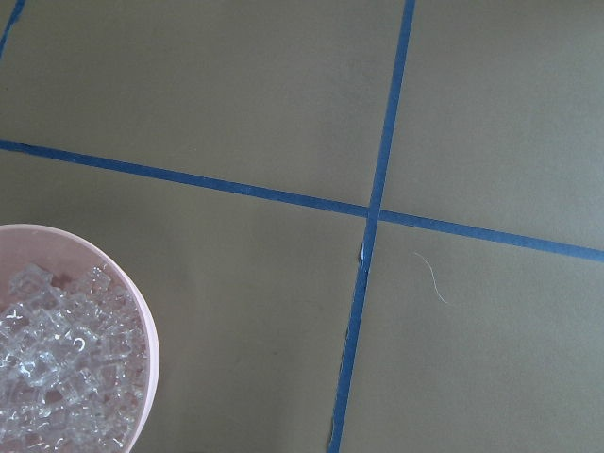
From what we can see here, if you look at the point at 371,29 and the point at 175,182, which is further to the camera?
the point at 371,29

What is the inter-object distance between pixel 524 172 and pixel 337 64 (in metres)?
0.208

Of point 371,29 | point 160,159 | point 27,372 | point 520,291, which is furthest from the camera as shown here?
point 371,29

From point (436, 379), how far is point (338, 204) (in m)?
0.175

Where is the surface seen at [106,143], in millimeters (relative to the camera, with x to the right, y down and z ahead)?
(-190, -78, 421)

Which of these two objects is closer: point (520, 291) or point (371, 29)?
point (520, 291)

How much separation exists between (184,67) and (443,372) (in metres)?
0.376

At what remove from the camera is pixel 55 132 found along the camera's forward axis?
0.424 metres

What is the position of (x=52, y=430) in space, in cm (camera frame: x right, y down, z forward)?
(-18.7, 15.4, 32.5)

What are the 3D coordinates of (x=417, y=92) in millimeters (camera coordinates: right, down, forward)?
(112, -131, 429)

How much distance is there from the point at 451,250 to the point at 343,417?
0.173 meters

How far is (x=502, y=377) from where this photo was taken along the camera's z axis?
37.1 cm

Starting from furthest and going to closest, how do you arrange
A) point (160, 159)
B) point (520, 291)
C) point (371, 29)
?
point (371, 29) > point (160, 159) > point (520, 291)

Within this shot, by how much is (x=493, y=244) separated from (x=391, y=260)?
94mm

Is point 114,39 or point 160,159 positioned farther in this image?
point 114,39

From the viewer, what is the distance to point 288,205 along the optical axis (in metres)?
0.406

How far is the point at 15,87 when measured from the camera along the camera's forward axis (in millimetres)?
435

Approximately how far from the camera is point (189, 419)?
14.45 inches

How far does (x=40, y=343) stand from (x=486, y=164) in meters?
0.411

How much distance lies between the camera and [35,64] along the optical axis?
1.444ft

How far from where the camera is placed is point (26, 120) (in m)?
0.427

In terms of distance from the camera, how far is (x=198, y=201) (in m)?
0.407

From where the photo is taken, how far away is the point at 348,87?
0.431 m
